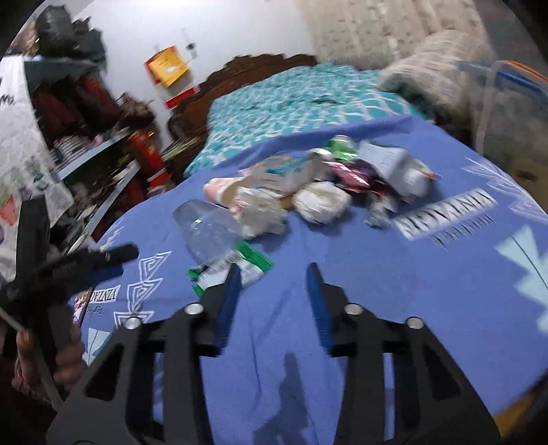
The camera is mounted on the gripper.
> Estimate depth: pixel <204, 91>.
About 182.0 cm.
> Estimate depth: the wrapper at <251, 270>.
About 23.8 cm.
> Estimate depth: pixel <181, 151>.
About 174.8 cm.
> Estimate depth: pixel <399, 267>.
About 17.8 cm.
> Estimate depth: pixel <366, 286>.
About 17.8 cm.
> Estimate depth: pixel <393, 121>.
About 43.2 cm.
